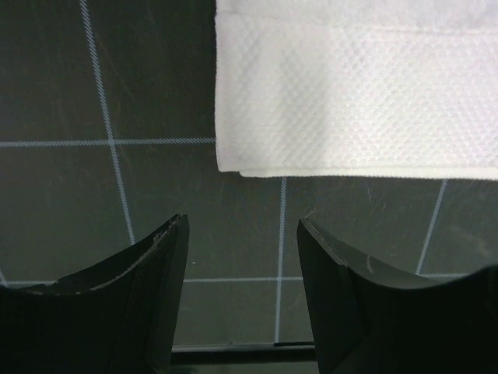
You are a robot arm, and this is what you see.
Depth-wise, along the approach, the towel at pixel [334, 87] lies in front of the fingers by 5.7 centimeters.
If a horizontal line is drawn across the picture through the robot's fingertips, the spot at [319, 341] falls below it.
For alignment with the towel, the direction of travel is right.
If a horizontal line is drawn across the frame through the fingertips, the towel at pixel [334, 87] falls above it.
